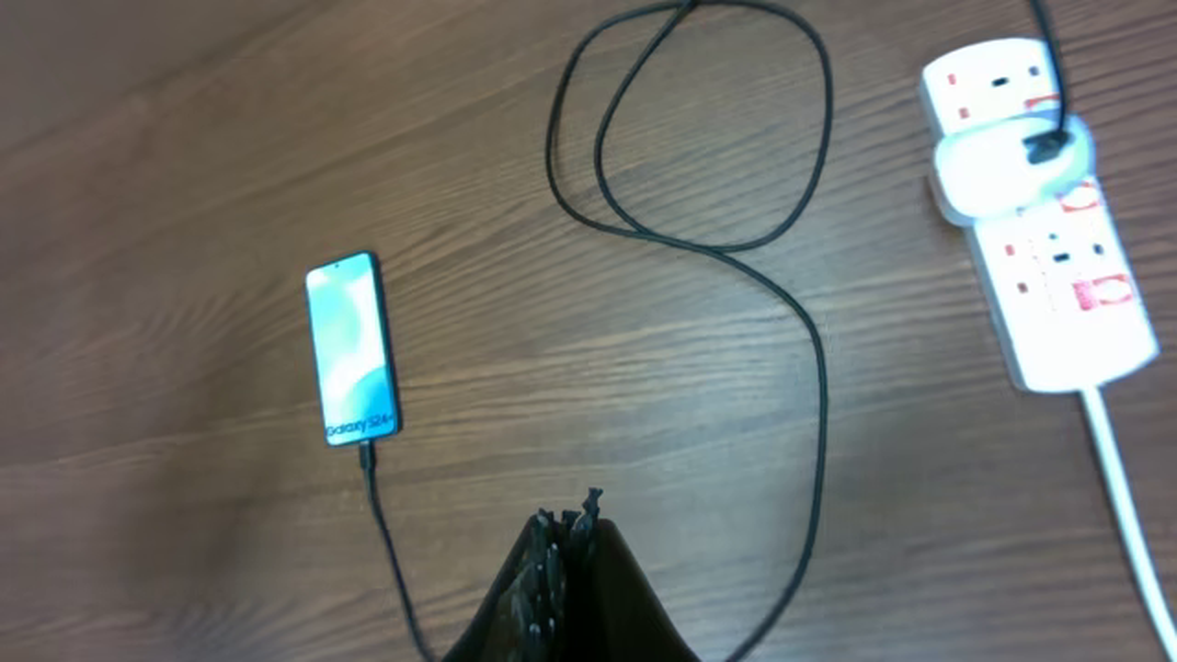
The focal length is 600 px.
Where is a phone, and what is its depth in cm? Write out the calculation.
Pixel: (344, 293)
Endpoints: (340, 261), (364, 439)
Span in the image = sqrt((364 - 340)^2 + (439 - 261)^2) = 180 px
True span ≈ 15.5 cm
Depth = focal length * true span / span in the image = 600 * 15.5 / 180 = 51.7 cm
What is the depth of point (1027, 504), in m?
0.344
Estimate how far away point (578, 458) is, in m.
0.439
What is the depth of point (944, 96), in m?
0.353
